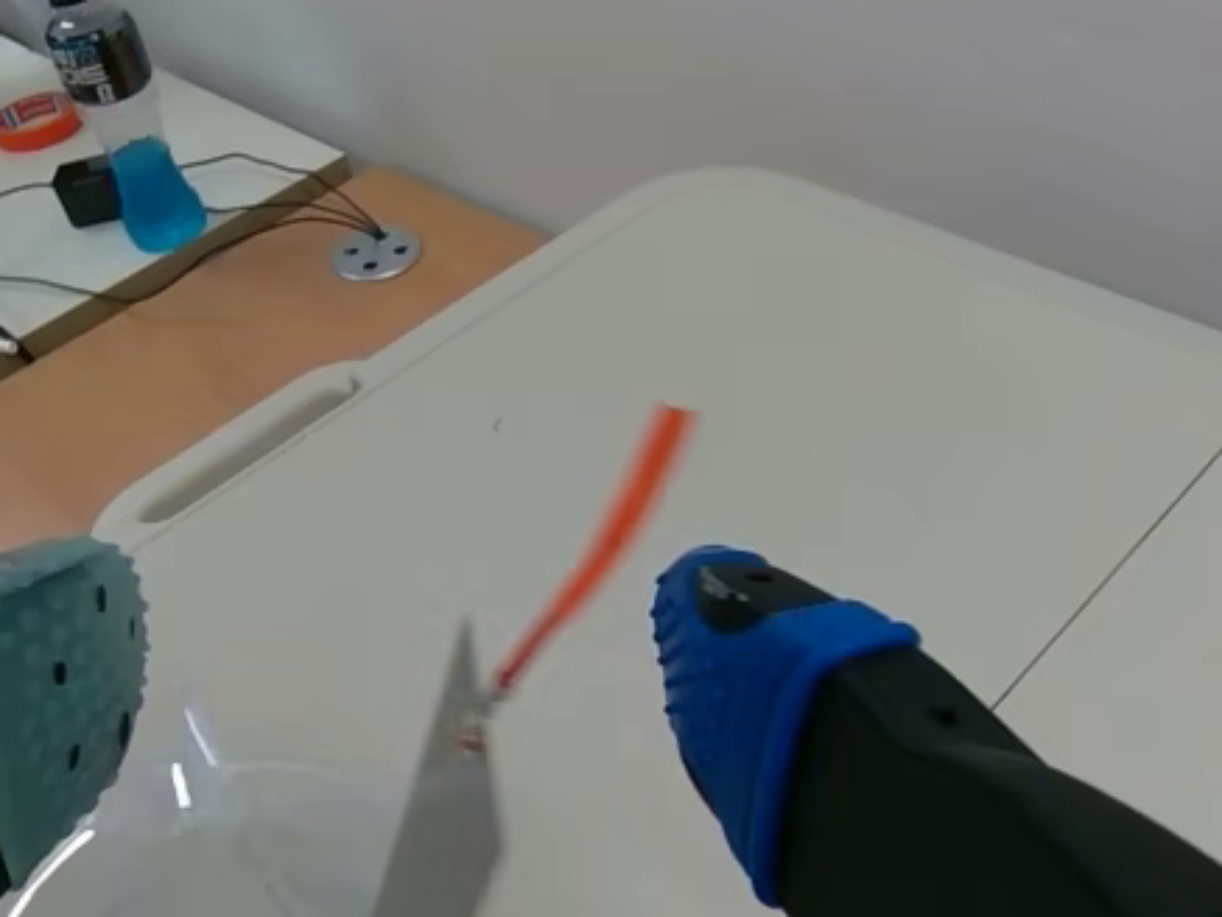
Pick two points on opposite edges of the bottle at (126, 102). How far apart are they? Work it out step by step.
True span ≈ 5.9 cm
Edge pixels: (87, 119), (157, 90)
Apparent span = √((157 − 87)² + (119 − 90)²) = 76 px
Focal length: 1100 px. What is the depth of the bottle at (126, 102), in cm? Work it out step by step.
Depth = focal length × true span / apparent span = 1100 × 5.9 / 76 = 85.4 cm
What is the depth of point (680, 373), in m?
0.423
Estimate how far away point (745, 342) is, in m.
0.430
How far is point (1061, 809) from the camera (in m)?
0.080
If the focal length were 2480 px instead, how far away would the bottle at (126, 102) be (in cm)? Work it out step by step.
Depth = focal length × true span / apparent span = 2480 × 5.9 / 76 = 192.5 cm
